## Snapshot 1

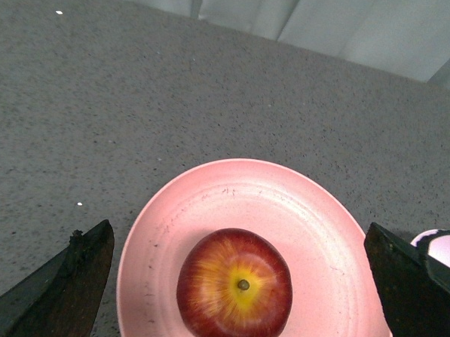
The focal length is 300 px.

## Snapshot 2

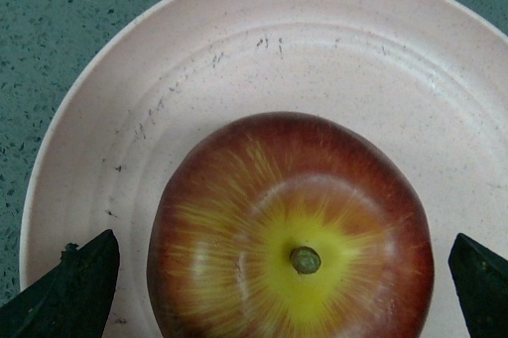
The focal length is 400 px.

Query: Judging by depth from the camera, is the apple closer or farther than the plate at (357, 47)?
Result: closer
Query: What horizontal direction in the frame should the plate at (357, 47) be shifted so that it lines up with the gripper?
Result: left
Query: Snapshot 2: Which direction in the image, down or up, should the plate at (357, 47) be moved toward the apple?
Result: down
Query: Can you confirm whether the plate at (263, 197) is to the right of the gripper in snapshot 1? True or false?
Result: true
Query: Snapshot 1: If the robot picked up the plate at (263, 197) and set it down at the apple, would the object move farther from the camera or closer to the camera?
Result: closer
